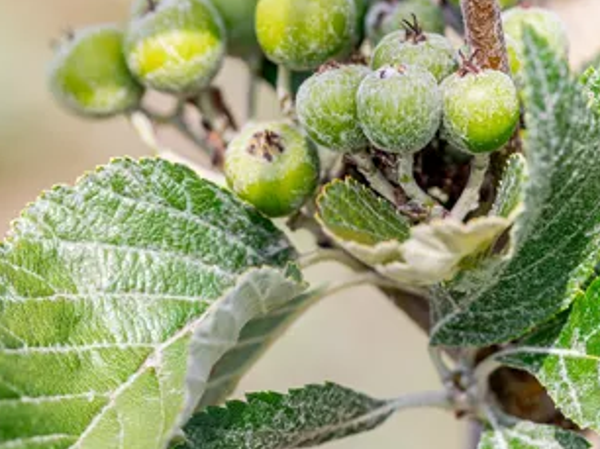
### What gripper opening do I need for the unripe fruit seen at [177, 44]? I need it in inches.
roughly 0.5 in

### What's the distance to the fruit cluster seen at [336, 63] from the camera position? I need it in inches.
roughly 6.9 in

